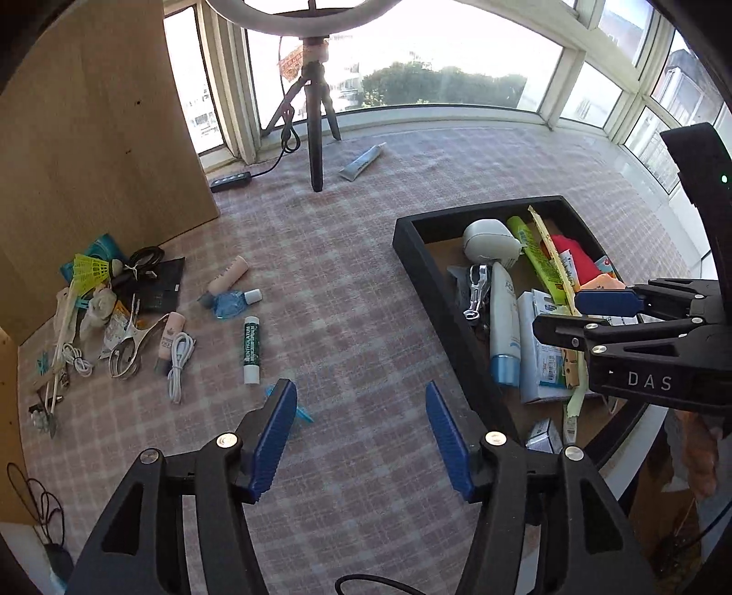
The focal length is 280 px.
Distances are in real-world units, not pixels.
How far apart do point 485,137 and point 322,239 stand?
1.554 feet

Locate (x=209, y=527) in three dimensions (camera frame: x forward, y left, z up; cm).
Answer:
(4.1, 3.4, -4.8)

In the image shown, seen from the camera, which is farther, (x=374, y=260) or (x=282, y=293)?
(x=374, y=260)

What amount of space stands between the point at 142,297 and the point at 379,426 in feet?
1.051

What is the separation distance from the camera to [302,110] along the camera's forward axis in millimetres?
425

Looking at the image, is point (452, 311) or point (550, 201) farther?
point (550, 201)

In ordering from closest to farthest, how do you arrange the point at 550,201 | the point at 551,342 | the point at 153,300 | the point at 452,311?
1. the point at 551,342
2. the point at 452,311
3. the point at 153,300
4. the point at 550,201

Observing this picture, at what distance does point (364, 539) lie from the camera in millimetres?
198

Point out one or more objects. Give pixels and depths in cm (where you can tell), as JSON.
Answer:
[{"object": "small blue bottle", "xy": [228, 305], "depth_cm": 27.8}, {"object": "white cable", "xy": [178, 357]}, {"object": "green-and-white lip balm stick", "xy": [251, 350], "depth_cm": 25.9}]

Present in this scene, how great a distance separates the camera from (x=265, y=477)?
7.0cm

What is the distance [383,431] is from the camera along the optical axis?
9.72 inches

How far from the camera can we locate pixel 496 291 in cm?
27.8

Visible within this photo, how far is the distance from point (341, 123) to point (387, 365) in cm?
44.9

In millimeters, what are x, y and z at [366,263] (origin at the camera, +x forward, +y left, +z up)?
(326, -5, 55)

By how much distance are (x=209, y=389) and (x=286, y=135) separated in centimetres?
34.3

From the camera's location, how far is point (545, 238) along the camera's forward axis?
306mm

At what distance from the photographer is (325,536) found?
19.8 cm

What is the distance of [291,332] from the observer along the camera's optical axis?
0.935 ft
